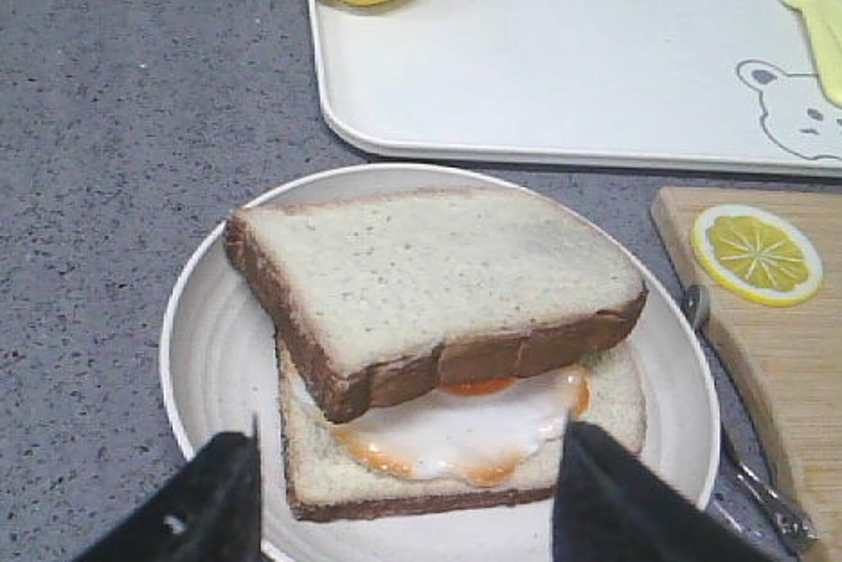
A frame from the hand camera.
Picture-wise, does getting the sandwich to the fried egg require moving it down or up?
down
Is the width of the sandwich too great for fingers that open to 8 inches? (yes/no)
no
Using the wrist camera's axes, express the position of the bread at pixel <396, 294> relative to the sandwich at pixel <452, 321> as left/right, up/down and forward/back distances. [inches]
left: 0.7 inches, up: 0.3 inches, forward: 0.4 inches
